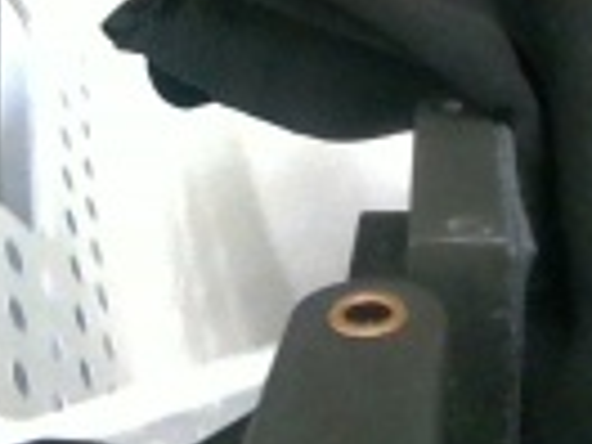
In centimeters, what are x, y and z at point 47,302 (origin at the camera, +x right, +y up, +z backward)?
(-5.4, -1.7, -23.4)

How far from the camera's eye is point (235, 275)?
28.2 centimetres

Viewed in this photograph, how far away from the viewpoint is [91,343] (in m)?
0.253

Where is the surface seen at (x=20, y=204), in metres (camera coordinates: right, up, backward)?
(-0.062, 0.005, -0.238)

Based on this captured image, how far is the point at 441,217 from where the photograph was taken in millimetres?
81

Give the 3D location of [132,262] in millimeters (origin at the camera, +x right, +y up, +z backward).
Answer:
(-45, -11, -290)

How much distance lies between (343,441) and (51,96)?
0.236 m

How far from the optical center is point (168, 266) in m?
0.288

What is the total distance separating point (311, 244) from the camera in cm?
28.1

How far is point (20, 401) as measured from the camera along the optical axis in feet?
0.669

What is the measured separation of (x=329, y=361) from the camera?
69 mm

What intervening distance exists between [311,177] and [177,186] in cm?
4.0

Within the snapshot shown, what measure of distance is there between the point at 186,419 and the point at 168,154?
137mm

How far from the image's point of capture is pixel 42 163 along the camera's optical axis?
10.29 inches

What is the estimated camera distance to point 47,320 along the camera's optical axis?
0.754 ft
